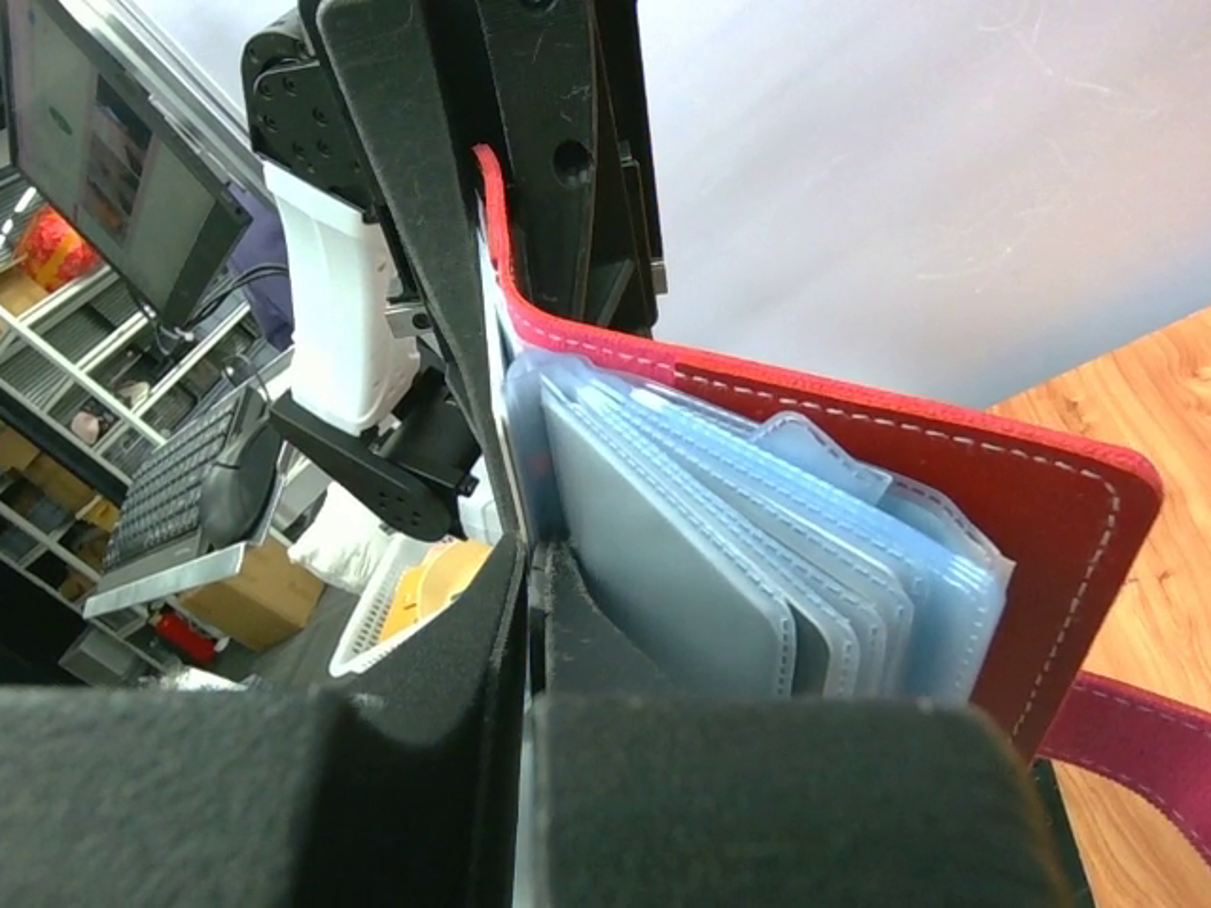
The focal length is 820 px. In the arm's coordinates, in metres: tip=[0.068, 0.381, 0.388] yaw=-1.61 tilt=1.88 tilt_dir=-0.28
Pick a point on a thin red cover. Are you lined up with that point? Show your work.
Thin red cover: pixel (1058, 492)
Going straight down, the gripper lands: below the image
Offset right in the image ≈ 0.075 m
Offset up in the image ≈ -0.031 m (measured parallel to the ground, though from here the point appears above the landing spot)
Image right, in the arm's axes = (cos(yaw), sin(yaw)) = (cos(-1.61), sin(-1.61)) = (-0.039, -0.999)
Image up, in the arm's axes = (-sin(yaw), cos(yaw)) = (0.999, -0.039)
Move = offset right × image right + offset up × image up = 0.075 × (-0.039, -0.999) + (-0.031) × (0.999, -0.039) = (-0.034, -0.074) m
Goal = tip + move = (0.068, 0.381) + (-0.034, -0.074) = (0.034, 0.307) m
Distance to move = √((-0.034)² + (-0.074)²) = 0.081 m
Lined up (within 0.02 m)? 0.081 ≥ 0.02, so no
